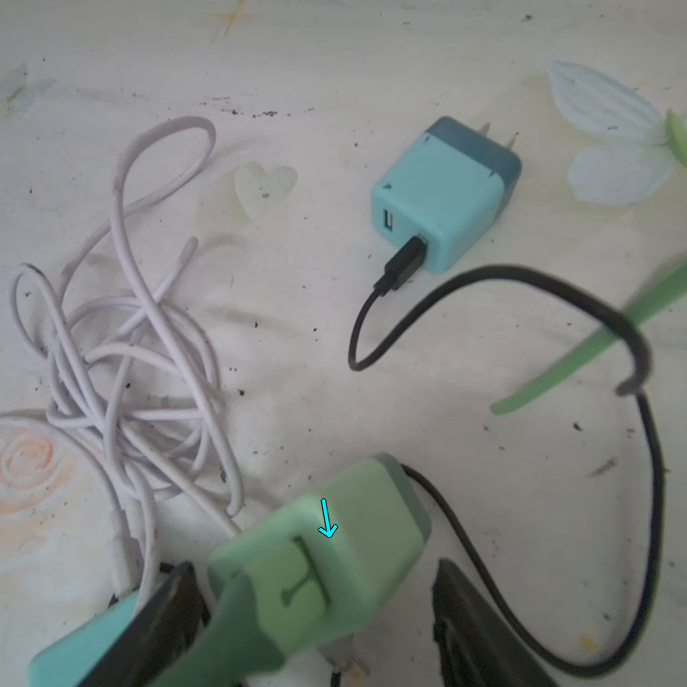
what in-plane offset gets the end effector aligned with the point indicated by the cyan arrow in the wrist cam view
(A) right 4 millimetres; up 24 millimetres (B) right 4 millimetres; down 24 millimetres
(A) right 4 millimetres; up 24 millimetres
